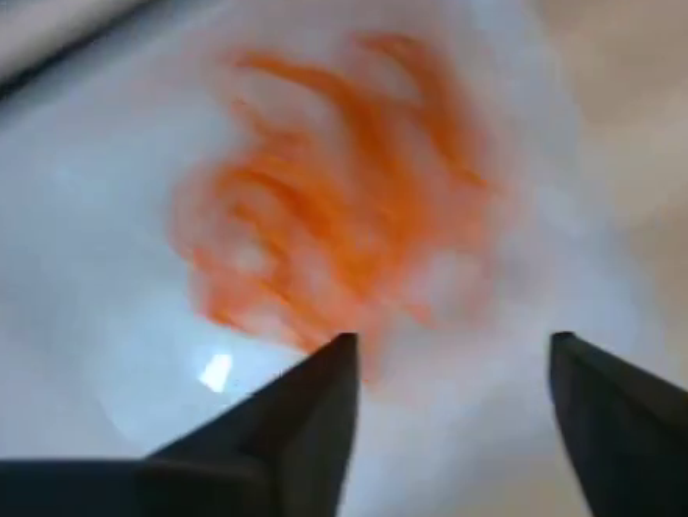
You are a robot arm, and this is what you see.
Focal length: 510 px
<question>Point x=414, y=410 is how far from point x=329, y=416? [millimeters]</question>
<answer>Around 132 millimeters.</answer>
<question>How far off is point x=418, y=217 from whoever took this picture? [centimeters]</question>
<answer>Maybe 18.6 centimeters.</answer>
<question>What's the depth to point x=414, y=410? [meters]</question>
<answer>Its depth is about 0.203 meters.</answer>
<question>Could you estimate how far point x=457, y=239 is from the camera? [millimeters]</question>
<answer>Looks like 186 millimeters.</answer>
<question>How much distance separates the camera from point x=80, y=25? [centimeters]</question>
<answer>That's 17.4 centimeters.</answer>
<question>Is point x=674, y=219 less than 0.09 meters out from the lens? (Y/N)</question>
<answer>N</answer>
